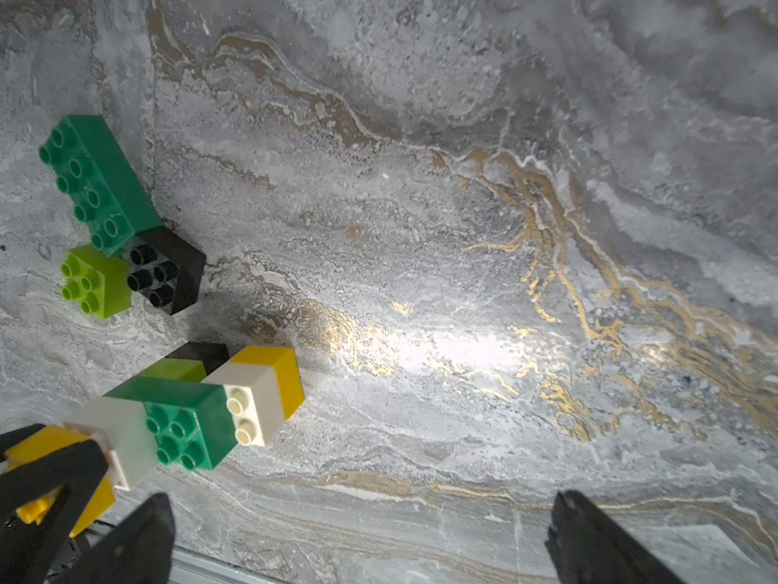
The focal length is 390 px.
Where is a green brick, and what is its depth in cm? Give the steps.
Position in the image: (81, 152)
Endpoints: (70, 198), (128, 163)
Size in pixels = √((128 − 70)² + (198 − 163)²) = 68 px
Real size ≈ 3.6 cm
Distance = focal length × real size / size in pixels = 390 × 3.6 / 68 = 20.6 cm
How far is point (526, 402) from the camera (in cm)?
17.3
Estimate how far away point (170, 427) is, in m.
0.18
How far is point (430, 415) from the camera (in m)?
0.19
